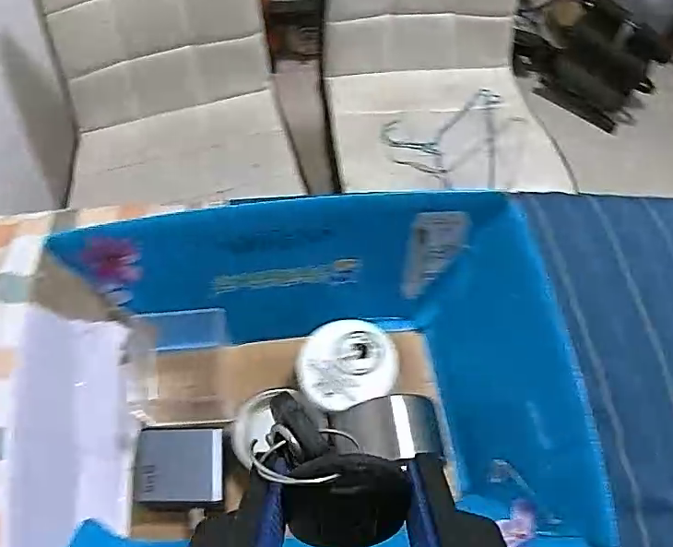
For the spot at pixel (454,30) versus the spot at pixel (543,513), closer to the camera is the spot at pixel (543,513).
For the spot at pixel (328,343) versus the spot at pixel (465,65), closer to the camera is the spot at pixel (328,343).
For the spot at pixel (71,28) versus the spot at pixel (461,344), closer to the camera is the spot at pixel (461,344).
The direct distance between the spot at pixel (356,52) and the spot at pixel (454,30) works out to twenty centimetres.
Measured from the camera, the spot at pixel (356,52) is one hundred five centimetres away.
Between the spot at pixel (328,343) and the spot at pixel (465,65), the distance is ninety centimetres.
